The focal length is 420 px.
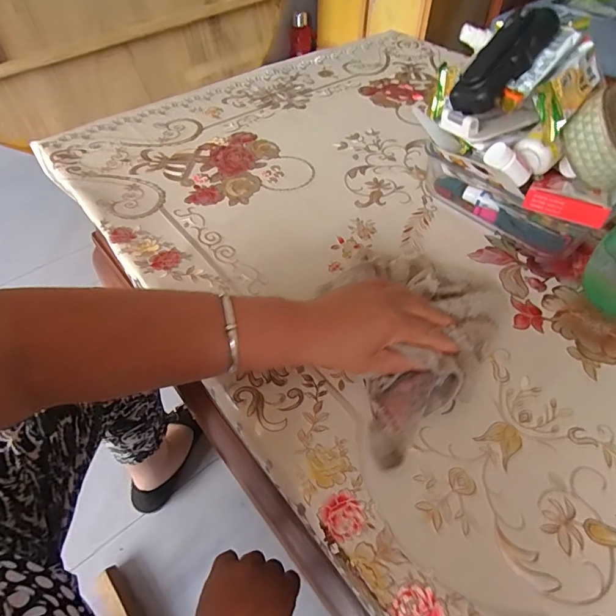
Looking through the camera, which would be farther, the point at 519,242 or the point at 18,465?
the point at 519,242

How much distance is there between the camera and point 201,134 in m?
0.640

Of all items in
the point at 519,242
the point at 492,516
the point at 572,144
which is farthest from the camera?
the point at 519,242

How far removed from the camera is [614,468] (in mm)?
322

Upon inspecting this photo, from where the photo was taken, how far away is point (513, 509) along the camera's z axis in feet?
0.999

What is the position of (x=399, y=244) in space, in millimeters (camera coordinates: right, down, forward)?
(107, -74, 485)

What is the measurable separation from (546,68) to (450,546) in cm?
41.8

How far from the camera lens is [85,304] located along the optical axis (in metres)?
0.292

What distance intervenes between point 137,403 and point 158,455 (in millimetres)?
208

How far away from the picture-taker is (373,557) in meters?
0.284

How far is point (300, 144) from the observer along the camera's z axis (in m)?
0.617

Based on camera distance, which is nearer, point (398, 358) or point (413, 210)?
point (398, 358)

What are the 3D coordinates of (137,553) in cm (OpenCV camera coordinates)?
(-29.8, 43.1, 73.0)

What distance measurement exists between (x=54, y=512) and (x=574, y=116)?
2.115 ft

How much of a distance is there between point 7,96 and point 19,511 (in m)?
1.230

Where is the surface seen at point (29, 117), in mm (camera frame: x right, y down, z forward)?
(-818, -559, 1225)

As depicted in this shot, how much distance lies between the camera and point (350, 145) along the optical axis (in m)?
0.622

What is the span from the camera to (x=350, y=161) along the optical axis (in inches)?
23.53

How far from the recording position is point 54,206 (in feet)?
4.680

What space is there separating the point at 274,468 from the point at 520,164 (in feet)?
1.210

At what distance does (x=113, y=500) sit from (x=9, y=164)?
110.7cm

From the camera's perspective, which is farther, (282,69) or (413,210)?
(282,69)

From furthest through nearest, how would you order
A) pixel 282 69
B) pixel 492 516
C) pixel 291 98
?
pixel 282 69 > pixel 291 98 > pixel 492 516
